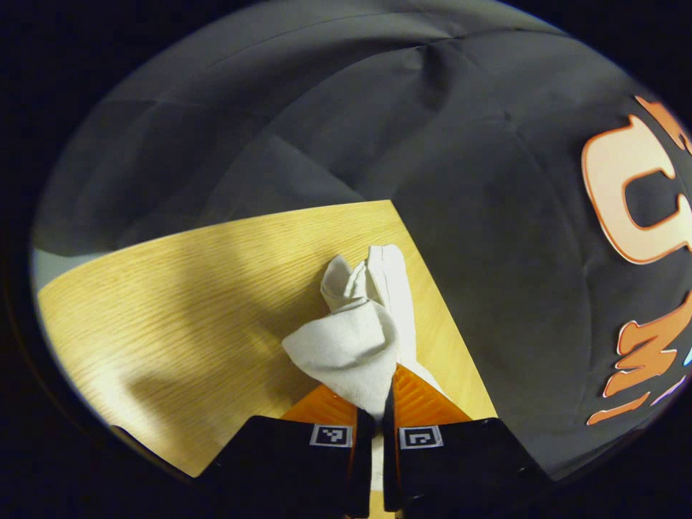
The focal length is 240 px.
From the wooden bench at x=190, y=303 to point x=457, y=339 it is 54.4 centimeters.
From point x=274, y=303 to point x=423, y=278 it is 35.4 centimeters.
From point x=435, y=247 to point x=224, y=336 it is 44.7 centimeters.
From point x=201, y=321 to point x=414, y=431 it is 16.9 centimeters.
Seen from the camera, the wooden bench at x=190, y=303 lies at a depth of 15.2 centimeters.
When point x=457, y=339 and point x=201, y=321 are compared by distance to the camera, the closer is point x=201, y=321.
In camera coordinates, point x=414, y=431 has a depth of 5.7 centimeters.
